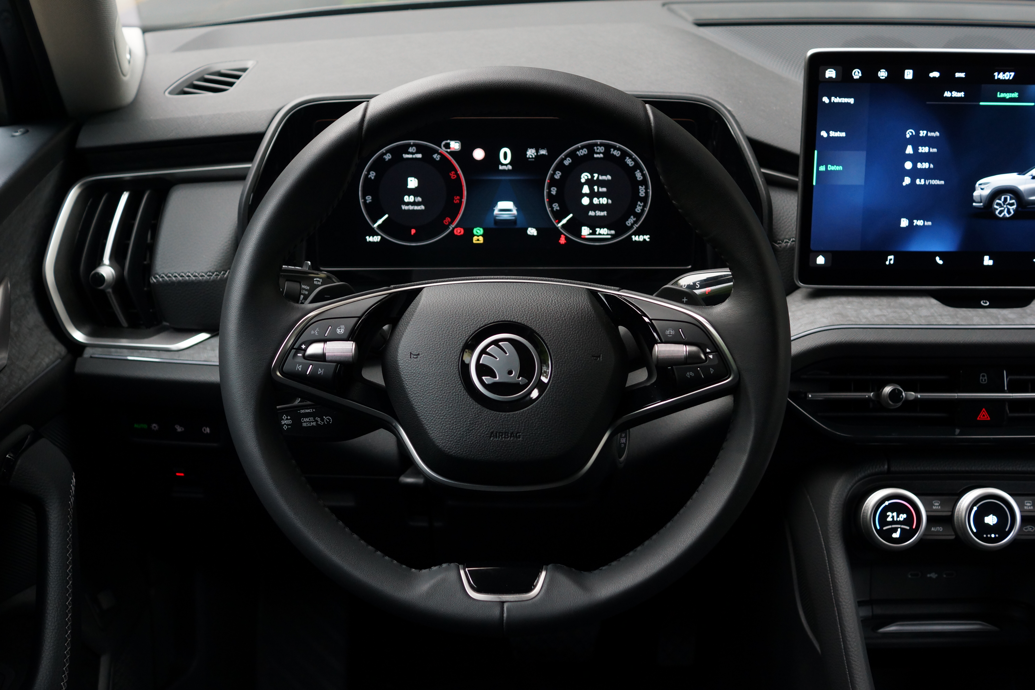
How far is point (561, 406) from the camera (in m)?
0.948
